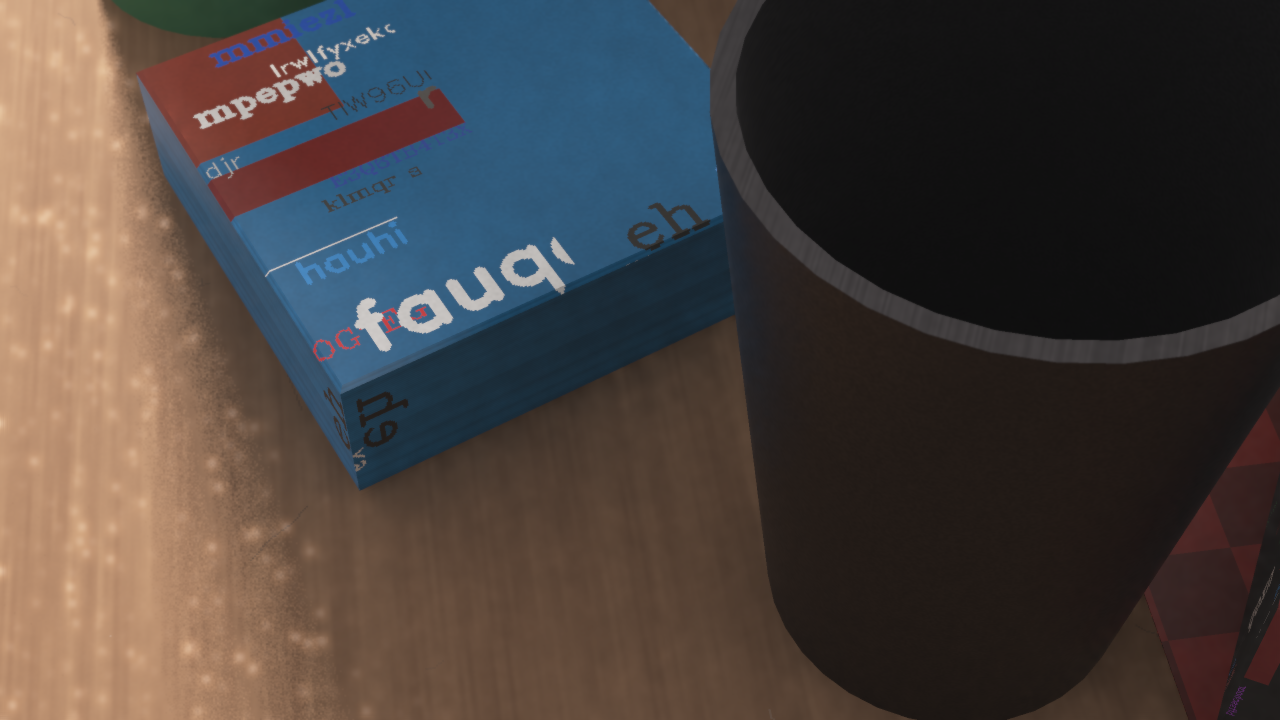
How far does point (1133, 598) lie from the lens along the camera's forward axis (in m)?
0.26

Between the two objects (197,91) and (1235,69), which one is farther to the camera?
(197,91)

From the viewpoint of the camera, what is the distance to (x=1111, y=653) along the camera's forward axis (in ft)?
0.94

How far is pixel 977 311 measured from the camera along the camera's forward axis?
0.951 ft

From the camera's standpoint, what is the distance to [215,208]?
1.027ft

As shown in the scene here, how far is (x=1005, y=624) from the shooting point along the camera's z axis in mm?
249

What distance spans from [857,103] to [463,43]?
0.10 metres

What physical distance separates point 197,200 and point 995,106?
138mm

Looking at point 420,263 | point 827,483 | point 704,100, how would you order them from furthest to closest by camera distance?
point 704,100 > point 420,263 > point 827,483

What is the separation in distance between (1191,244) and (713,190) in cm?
8.1

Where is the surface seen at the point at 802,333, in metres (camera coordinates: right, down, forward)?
(0.018, -0.003, 0.215)

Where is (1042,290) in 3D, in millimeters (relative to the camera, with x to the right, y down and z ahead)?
(59, -10, 283)

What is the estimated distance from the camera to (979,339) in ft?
0.65

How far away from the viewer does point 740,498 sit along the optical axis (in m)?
0.30

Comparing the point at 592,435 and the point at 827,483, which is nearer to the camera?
the point at 827,483

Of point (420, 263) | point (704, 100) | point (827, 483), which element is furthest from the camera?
point (704, 100)

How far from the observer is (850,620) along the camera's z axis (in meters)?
0.26

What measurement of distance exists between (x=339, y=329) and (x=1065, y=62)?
0.371ft

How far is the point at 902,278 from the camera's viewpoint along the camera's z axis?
28.4 cm

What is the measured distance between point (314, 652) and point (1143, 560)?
12.1 centimetres

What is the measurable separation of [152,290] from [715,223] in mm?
99

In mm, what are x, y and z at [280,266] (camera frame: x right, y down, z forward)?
(-56, -14, 299)

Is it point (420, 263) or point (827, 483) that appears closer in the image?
point (827, 483)
